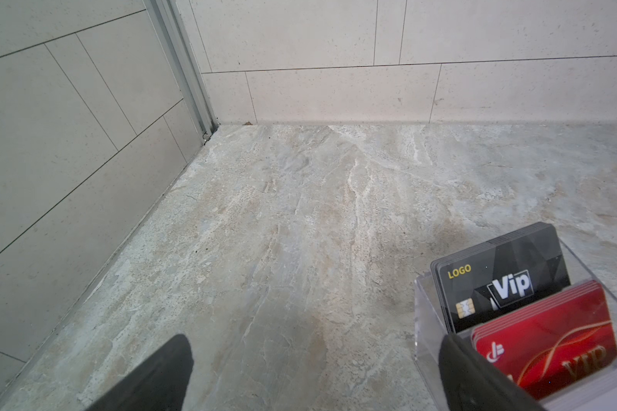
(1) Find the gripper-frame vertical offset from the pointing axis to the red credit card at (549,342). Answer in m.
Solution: down by 0.040 meters
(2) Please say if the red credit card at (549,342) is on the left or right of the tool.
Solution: right
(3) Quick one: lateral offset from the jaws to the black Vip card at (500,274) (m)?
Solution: right by 0.116 meters
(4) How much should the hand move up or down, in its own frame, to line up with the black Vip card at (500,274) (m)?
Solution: down by 0.021 meters
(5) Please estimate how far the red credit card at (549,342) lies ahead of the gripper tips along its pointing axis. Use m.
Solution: about 0.030 meters
